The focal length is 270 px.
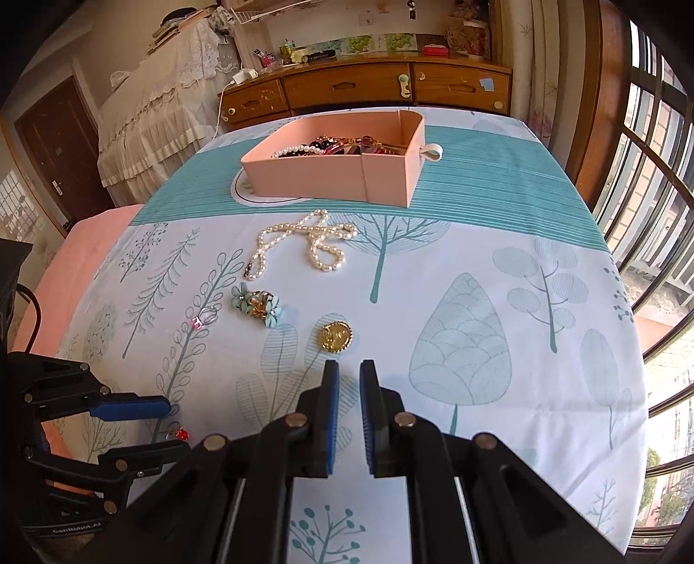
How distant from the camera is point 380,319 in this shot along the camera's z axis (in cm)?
15.8

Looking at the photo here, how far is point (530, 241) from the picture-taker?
171 mm

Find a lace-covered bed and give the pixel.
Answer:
[165, 108]

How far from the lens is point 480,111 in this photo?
2.131ft

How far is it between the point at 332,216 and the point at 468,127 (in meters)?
0.280

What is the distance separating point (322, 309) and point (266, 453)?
113mm

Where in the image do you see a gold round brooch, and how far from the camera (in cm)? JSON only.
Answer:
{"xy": [335, 336], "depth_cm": 15.3}

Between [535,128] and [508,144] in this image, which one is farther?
[535,128]

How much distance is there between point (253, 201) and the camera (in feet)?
0.861

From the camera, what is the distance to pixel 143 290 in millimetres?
222

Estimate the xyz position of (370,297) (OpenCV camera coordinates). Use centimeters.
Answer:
(1.4, -0.1, 16.8)

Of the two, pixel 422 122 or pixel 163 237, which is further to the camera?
pixel 163 237

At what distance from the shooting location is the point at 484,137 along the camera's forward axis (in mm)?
281

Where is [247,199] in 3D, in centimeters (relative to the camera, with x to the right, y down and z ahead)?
(-11.4, -11.2, 26.9)

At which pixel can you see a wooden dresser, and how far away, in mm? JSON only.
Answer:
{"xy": [372, 93], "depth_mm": 726}

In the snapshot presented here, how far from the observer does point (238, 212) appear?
0.258m

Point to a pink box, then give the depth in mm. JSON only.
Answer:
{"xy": [329, 162], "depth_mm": 200}

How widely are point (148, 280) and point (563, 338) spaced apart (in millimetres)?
369

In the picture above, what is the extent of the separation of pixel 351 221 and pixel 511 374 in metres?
0.164

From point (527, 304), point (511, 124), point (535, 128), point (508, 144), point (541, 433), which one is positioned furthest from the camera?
point (535, 128)

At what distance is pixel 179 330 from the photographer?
18.1cm
